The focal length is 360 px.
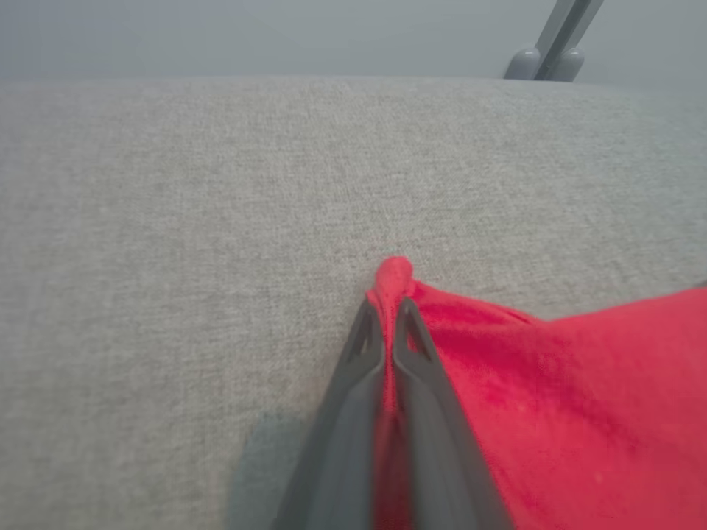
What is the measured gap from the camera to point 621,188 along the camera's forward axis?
137 mm

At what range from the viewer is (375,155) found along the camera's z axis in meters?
0.13

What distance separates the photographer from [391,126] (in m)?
0.14

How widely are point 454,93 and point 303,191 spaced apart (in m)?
0.10

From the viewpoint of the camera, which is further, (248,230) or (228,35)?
(228,35)

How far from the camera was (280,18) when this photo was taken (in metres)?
0.37

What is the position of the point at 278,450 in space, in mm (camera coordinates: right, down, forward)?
(-16, 41, 79)

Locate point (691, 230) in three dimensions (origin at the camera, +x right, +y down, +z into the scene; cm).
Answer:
(13.7, -1.4, 12.9)

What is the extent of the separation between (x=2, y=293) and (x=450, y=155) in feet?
0.46

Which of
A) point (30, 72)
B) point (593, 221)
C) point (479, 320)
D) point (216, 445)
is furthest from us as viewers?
point (30, 72)

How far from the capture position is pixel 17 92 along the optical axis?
0.439ft

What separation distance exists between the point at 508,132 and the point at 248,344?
136 millimetres

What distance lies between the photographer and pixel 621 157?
0.494ft

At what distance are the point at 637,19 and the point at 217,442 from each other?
654 millimetres

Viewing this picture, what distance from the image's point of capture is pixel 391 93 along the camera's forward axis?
16.0cm

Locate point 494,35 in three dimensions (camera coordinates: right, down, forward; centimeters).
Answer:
(17.0, -27.9, 42.4)

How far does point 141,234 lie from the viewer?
10.5cm

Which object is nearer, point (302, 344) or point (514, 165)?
point (302, 344)

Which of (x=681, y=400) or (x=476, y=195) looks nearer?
(x=681, y=400)

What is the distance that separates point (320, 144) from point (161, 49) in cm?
33.7

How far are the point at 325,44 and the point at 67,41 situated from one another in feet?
0.78

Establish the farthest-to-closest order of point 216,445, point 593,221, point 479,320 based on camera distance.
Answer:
point 593,221
point 479,320
point 216,445

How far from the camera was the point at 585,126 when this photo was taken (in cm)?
16.3
